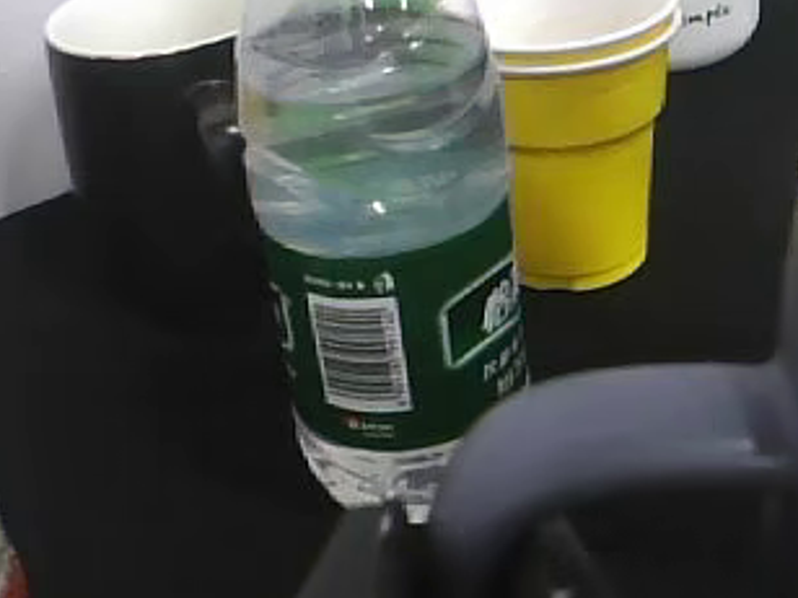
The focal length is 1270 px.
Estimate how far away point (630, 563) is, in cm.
28.5
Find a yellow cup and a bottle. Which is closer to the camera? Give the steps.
Yellow cup: pixel (581, 29), depth ≈ 37.0 cm
Bottle: pixel (366, 76), depth ≈ 25.6 cm
Compare the depths: 25.6 < 37.0
Closer to the camera: bottle
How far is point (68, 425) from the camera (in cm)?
35.4
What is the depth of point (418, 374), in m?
0.283
